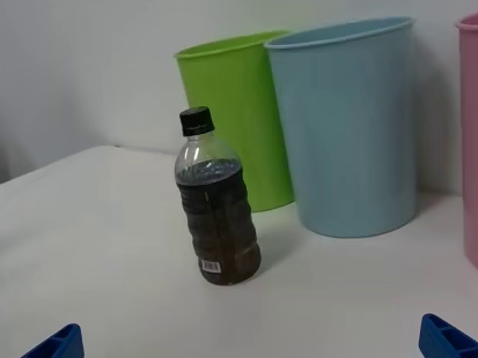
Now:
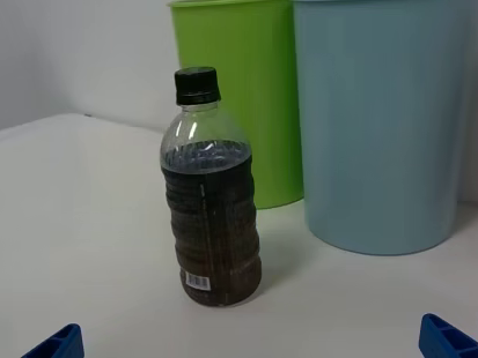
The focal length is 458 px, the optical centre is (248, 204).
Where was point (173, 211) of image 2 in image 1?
[187, 215]
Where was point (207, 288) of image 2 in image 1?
[218, 270]
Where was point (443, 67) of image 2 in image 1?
[381, 88]
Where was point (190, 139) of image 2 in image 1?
[194, 160]
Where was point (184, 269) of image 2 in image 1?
[200, 258]
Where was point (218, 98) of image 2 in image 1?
[212, 128]
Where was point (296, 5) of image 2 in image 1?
[271, 51]
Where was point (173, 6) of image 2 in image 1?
[178, 57]
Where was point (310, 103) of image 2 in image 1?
[287, 123]
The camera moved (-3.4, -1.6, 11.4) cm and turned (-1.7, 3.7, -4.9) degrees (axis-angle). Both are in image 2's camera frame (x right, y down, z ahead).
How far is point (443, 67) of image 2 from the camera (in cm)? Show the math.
Same point in image 1: (381, 88)
Lens distortion: small
Corrected for the turn = (381, 88) rotated by (1.7, -3.7, 4.9) degrees = (360, 86)
Disparity in x = 360 - 443 = -83 px
Pixels from centre = 360 - 248 = 112 px
Depth = (focal length × move right - pixels from centre × move ahead) / disparity = (458 × (-3.4) - 112 × 11.4) / (-83) = (-1557.2 - 1276.8) / (-83) = -2834 / (-83) = 34.1 cm
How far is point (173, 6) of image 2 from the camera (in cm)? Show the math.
Same point in image 1: (178, 57)
Lens distortion: small
Corrected for the turn = (178, 57) rotated by (1.7, -3.7, 4.9) degrees = (160, 33)
Disparity in y = 33 - 6 = 27 px
Pixels from centre = 33 - 204 = -171 px
Depth = (focal length × move down - pixels from centre × move ahead) / disparity = (458 × (-1.6) - (-171) × 11.4) / 27 = (-732.8 - (-1949.4)) / 27 = 1216.6 / 27 = 45.1 cm
